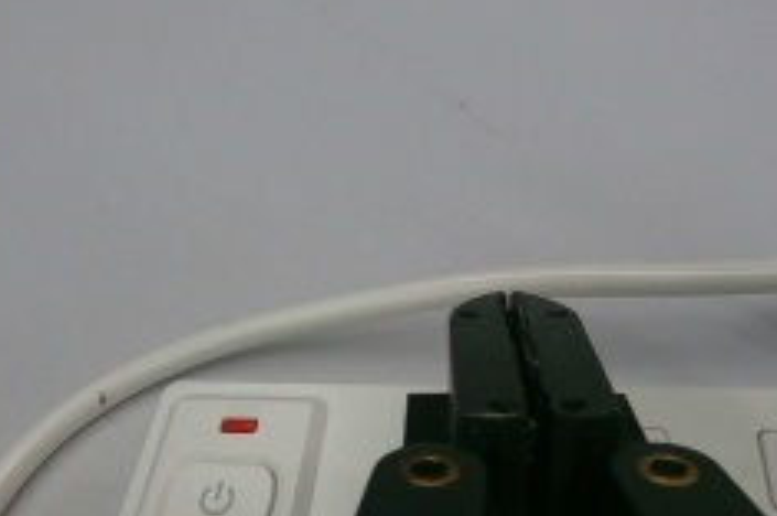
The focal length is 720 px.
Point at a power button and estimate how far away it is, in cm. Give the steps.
Position in the image: (219, 504)
Edge pixels: (166, 502), (272, 502)
Size in the image = 272 - 166 = 106 px
Physical size ≈ 1.8 cm
Distance from the camera = focal length * physical size / size in the image = 720 * 1.8 / 106 = 12.2 cm
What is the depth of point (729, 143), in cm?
19.5
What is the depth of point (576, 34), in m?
0.23
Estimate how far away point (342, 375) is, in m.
0.16
